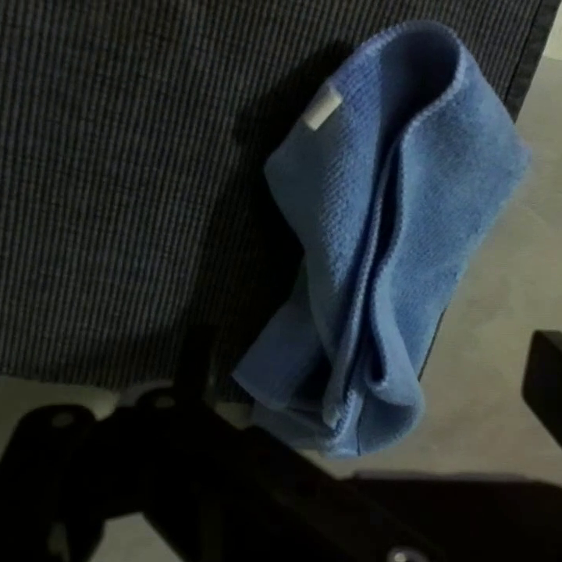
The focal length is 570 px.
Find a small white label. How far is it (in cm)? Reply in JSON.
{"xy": [323, 107], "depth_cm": 19.0}
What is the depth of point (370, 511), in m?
0.076
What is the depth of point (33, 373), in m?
0.237
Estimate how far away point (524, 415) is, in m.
0.314
